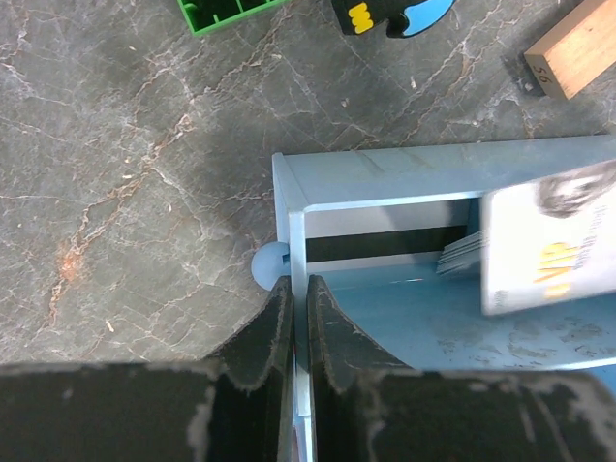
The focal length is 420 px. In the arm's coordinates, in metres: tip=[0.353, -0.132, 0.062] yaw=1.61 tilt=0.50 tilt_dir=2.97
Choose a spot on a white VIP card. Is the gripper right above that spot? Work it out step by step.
White VIP card: at (572, 222)
Going straight down, the gripper lands at: (289, 227)
Error right in the picture ≈ 0.093 m
Error up in the picture ≈ 0.022 m
Picture right, in the arm's axes = (cos(yaw), sin(yaw)) = (cos(1.61), sin(1.61)) = (-0.039, 0.999)
Picture up, in the arm's axes = (-sin(yaw), cos(yaw)) = (-0.999, -0.039)
Move = error right * picture right + error up * picture up = 0.093 * (-0.039, 0.999) + 0.022 * (-0.999, -0.039) = (-0.026, 0.092) m
Target = tip + move = (0.353, -0.132) + (-0.026, 0.092) = (0.327, -0.040) m
Length of the move = sqrt((-0.026)^2 + 0.092^2) = 0.096 m
Lined up (within 0.02 m)? 0.096 >= 0.02, so no
